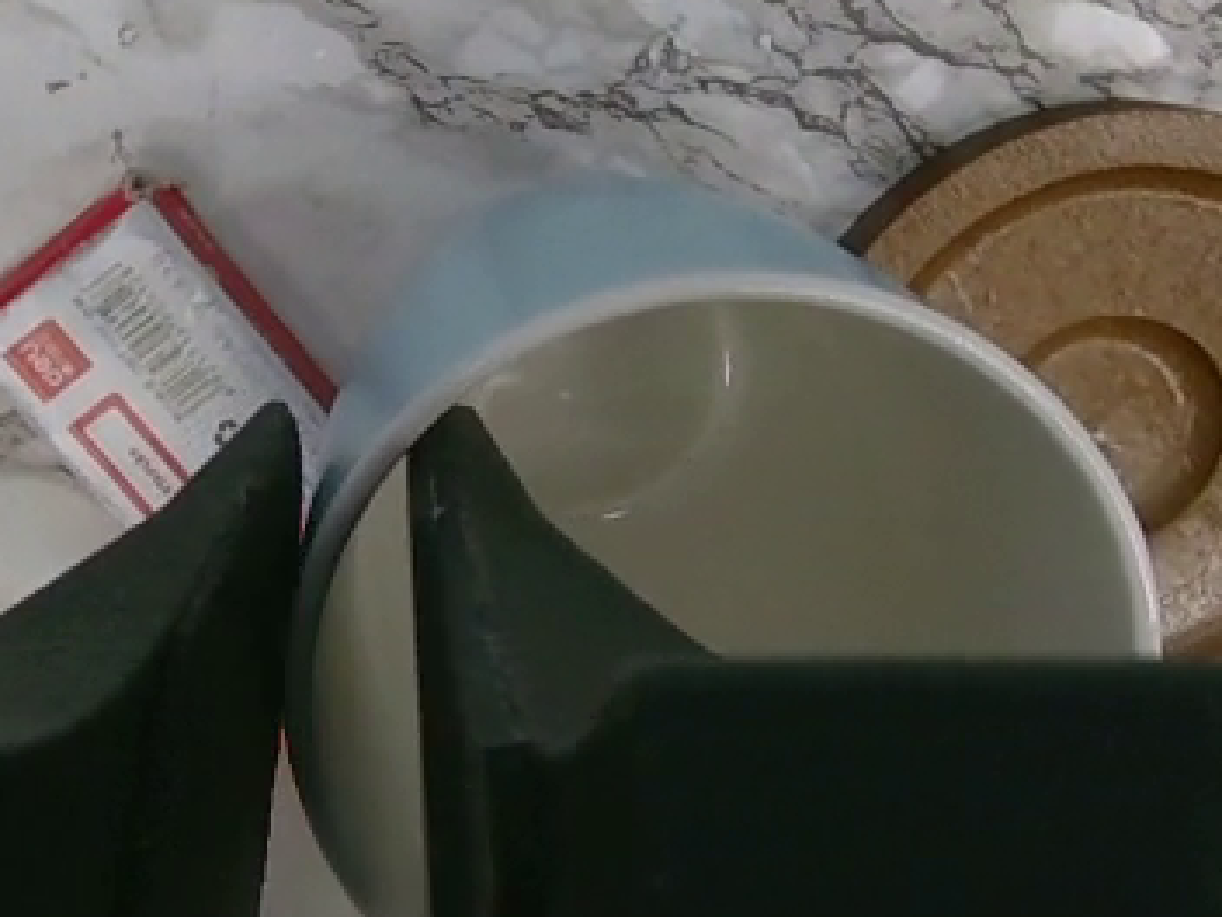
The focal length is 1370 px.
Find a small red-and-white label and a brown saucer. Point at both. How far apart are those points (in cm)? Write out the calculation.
Small red-and-white label: pixel (133, 349), depth ≈ 20.8 cm
Brown saucer: pixel (1175, 369), depth ≈ 22.2 cm
Offset across the image ≈ 16.8 cm
Depth offset = 22.2 − 20.8 = 1.4 cm
Straight-line distance = √(offset across the image² + depth offset²) = √(16.8² + 1.4²) = 16.9 cm
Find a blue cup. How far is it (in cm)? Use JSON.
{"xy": [755, 491], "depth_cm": 19.6}
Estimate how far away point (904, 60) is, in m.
0.215
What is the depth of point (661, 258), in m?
0.128
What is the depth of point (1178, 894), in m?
0.031
